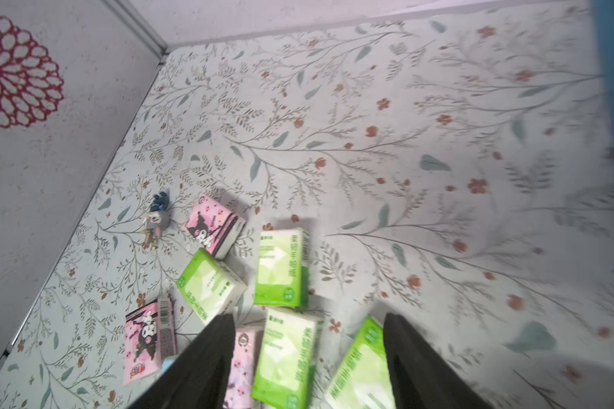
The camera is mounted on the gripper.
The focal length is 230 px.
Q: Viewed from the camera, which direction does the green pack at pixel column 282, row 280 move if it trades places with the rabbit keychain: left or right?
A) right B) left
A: B
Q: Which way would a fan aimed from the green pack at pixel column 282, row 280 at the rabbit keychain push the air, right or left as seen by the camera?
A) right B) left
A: B
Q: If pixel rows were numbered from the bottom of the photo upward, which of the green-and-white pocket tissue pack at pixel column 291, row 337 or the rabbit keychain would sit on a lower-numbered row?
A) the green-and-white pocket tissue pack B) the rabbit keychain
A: A
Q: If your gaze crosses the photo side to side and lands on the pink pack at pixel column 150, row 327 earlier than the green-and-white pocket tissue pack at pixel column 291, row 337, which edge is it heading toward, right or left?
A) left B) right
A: B
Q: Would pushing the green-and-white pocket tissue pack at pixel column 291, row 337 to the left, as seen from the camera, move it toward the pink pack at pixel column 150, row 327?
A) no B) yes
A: B
